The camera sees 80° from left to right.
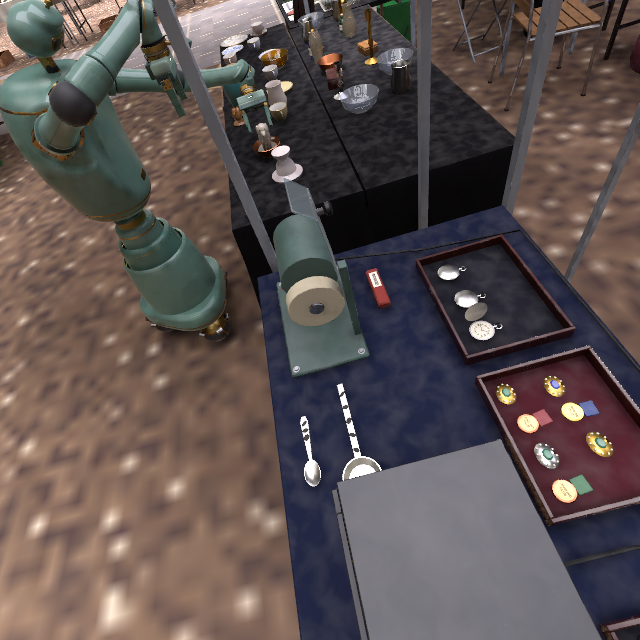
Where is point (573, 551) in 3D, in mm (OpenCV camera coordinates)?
(379, 346, 564)

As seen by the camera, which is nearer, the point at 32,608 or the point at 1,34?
the point at 32,608

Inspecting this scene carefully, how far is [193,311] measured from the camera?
6.036ft

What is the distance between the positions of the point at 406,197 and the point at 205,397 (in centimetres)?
128.9

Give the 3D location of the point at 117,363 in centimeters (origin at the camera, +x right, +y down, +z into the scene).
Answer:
(-112.5, 24.2, 209.5)

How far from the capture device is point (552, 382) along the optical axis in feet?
2.301

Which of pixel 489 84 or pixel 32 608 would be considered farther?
pixel 489 84

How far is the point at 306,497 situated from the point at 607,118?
3078mm

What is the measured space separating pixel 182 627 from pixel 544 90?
3.827 m

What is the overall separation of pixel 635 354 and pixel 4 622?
8.777 ft

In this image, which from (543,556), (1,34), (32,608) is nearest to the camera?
(543,556)

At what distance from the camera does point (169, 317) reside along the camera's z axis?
1.855 metres

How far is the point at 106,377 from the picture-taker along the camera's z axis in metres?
2.051

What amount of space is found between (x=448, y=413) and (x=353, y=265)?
46.2cm

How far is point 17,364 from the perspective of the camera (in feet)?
7.413

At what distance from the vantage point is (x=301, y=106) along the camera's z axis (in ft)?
5.942

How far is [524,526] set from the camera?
38.6cm

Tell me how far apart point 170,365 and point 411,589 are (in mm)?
1857

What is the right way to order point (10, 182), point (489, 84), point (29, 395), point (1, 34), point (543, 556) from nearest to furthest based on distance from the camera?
point (543, 556)
point (29, 395)
point (489, 84)
point (10, 182)
point (1, 34)

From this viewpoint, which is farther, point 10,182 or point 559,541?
point 10,182

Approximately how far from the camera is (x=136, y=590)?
1401 mm

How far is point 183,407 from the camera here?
6.014ft

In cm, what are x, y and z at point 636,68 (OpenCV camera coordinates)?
(225.3, -179.1, 268.6)
